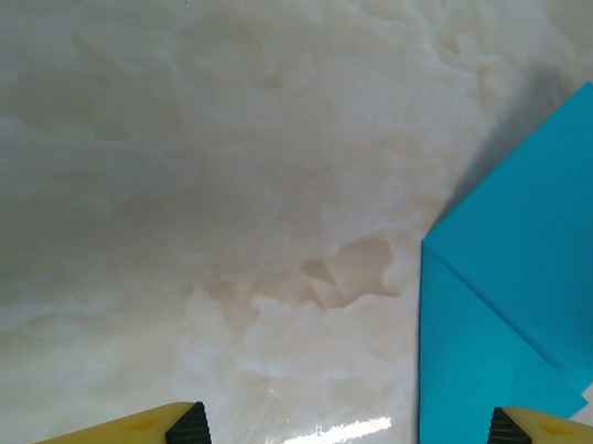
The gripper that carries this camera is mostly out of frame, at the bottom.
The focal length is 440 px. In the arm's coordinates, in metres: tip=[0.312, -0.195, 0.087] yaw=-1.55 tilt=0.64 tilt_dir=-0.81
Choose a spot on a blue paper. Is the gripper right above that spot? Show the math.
Blue paper: pixel (577, 245)
Spot straight below the gripper: (251, 354)
Error right in the image ≈ 0.131 m
Error up in the image ≈ 0.042 m
Image right, in the arm's axes = (cos(yaw), sin(yaw)) = (cos(-1.55), sin(-1.55)) = (0.021, -1.000)
Image up, in the arm's axes = (-sin(yaw), cos(yaw)) = (1.000, 0.021)
Move = error right · image right + error up · image up = 0.131 · (0.021, -1.000) + 0.042 · (1.000, 0.021) = (0.045, -0.130) m
New position = tip + move = (0.312, -0.195) + (0.045, -0.130) = (0.357, -0.325) m
Length of the move = √(0.045² + (-0.130)²) = 0.138 m
Lined up (within 0.02 m)? 0.138 ≥ 0.02, so no
